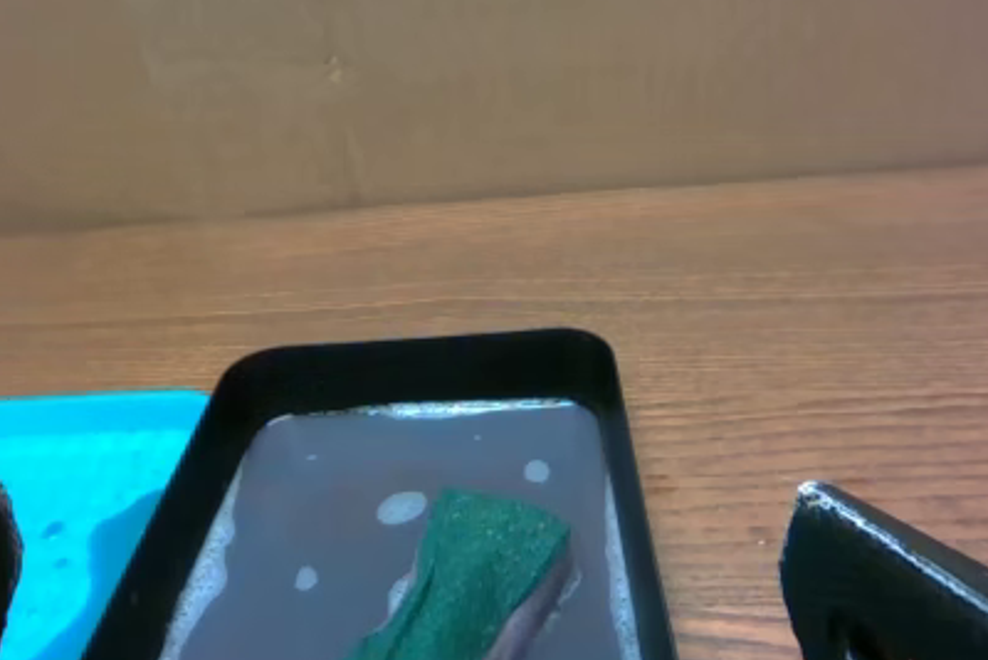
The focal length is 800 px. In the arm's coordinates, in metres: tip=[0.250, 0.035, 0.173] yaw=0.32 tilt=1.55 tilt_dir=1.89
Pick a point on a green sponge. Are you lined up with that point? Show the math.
Green sponge: pixel (492, 562)
Spot straight below the gripper: below the image
Gap right in the image ~ 0.010 m
Gap up in the image ~ 0.145 m
Image right, in the arm's axes = (cos(yaw), sin(yaw)) = (cos(0.32), sin(0.32)) = (0.949, 0.315)
Image up, in the arm's axes = (-sin(yaw), cos(yaw)) = (-0.315, 0.949)
Move = gap right * image right + gap up * image up = 0.010 * (0.949, 0.315) + 0.145 * (-0.315, 0.949) = (-0.036, 0.141) m
New position = tip + move = (0.250, 0.035) + (-0.036, 0.141) = (0.214, 0.176) m
Length of the move = sqrt((-0.036)**2 + 0.141**2) = 0.146 m
Lined up (within 0.02 m)? 0.146 >= 0.02, so no
